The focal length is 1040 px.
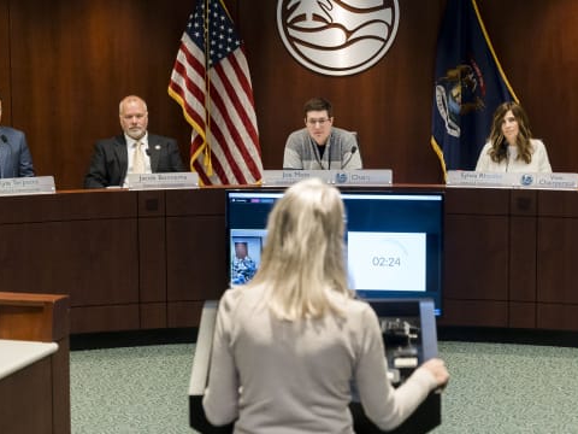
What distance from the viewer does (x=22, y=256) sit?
6260 millimetres

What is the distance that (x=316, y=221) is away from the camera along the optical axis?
7.89 ft

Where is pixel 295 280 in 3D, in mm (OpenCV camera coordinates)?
(15, 147, 2409)

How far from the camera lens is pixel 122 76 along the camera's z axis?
338 inches

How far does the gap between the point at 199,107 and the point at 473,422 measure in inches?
162

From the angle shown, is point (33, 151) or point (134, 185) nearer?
point (134, 185)

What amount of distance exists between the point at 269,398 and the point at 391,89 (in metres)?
6.50

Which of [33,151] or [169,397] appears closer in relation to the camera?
[169,397]

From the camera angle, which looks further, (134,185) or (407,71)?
(407,71)

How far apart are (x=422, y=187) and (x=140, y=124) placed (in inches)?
77.1

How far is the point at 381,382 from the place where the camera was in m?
2.47

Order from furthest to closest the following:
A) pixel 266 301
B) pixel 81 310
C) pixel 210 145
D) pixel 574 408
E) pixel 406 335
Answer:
pixel 210 145 → pixel 81 310 → pixel 574 408 → pixel 406 335 → pixel 266 301

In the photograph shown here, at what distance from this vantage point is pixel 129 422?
5.10 metres

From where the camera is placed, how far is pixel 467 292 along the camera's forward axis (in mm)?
6515

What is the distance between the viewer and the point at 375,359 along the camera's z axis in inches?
96.1

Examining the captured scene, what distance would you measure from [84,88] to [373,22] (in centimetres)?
244

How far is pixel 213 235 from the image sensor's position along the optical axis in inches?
258

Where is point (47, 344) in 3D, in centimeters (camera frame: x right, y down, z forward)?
(-90, 47, 391)

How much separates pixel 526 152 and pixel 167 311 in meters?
2.61

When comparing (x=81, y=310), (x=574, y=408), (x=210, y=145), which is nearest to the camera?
(x=574, y=408)

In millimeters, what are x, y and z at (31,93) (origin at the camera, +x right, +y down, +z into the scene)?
(-2087, -1003, 8507)

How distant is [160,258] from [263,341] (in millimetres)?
4170

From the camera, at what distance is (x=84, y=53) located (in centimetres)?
855
